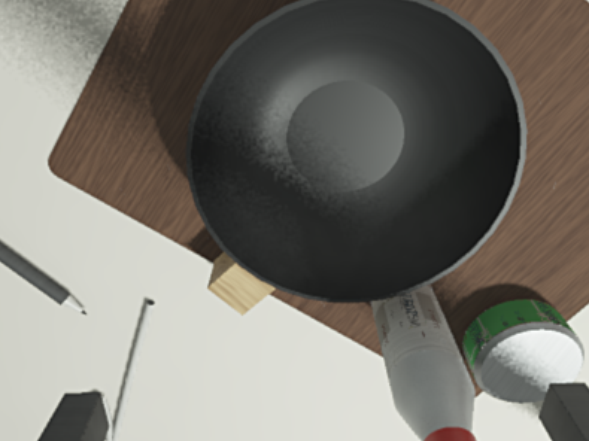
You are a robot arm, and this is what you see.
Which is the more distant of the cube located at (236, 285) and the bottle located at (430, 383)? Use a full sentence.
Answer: Of the cube located at (236, 285) and the bottle located at (430, 383), the one farther from the camera is the cube.
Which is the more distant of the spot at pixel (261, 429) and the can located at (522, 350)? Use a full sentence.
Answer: Of the spot at pixel (261, 429) and the can located at (522, 350), the one farther from the camera is the spot at pixel (261, 429).
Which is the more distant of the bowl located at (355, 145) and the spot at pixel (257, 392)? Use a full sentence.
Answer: Of the bowl located at (355, 145) and the spot at pixel (257, 392), the one farther from the camera is the spot at pixel (257, 392).
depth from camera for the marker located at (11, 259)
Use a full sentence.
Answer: Looking through the camera, the marker located at (11, 259) is about 36.2cm away.
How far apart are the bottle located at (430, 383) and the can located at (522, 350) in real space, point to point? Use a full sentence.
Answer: The can located at (522, 350) lies at a distance from the bottle located at (430, 383) of about 12.9cm.
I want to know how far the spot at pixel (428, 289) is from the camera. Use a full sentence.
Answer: In camera coordinates, the spot at pixel (428, 289) has a depth of 36.2cm.
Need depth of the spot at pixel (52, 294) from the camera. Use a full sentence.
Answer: Looking through the camera, the spot at pixel (52, 294) is about 37.7cm away.
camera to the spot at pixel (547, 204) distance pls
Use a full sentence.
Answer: The range from the camera to the spot at pixel (547, 204) is 35.0cm.
